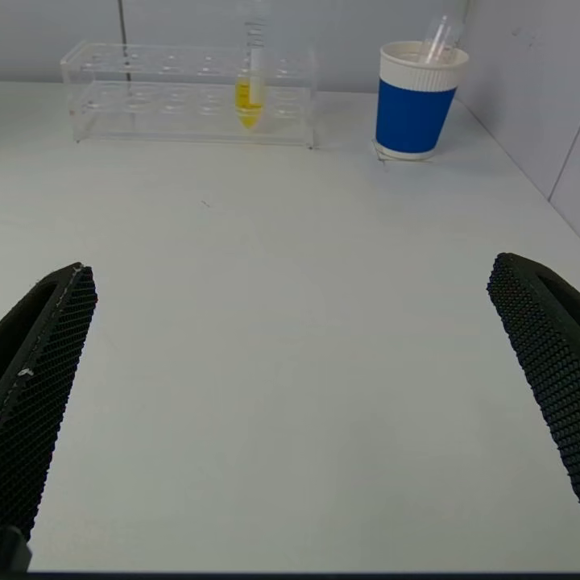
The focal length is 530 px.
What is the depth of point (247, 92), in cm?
49.5
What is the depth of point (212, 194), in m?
0.438
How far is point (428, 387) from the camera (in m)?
0.283
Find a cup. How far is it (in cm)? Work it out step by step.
Pixel: (418, 83)
Edge pixels: (418, 160), (425, 43)
Size in pixels = √((425 - 418)² + (160 - 43)²) = 117 px
Actual size ≈ 10.8 cm
Depth = focal length · actual size / size in pixels = 530 · 10.8 / 117 = 48.9 cm
